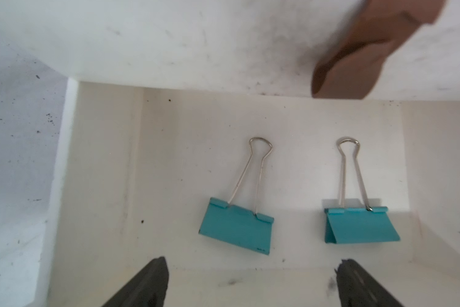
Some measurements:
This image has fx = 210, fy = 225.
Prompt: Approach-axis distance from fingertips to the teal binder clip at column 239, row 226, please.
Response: Approx. 5.5 centimeters.

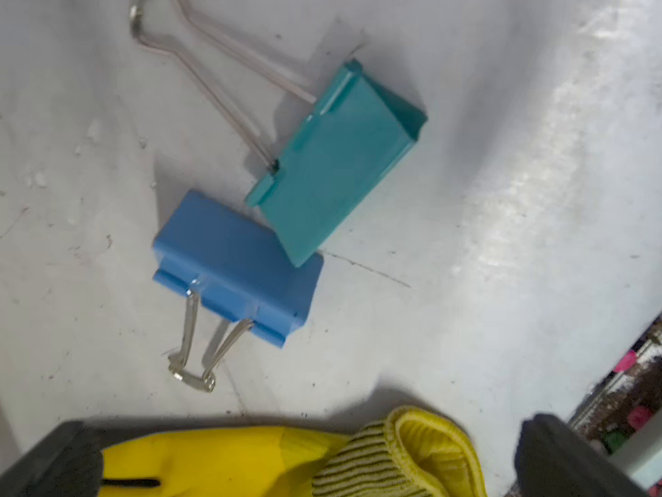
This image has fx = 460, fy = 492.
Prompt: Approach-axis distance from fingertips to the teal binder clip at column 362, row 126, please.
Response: Approx. 4.4 centimeters.

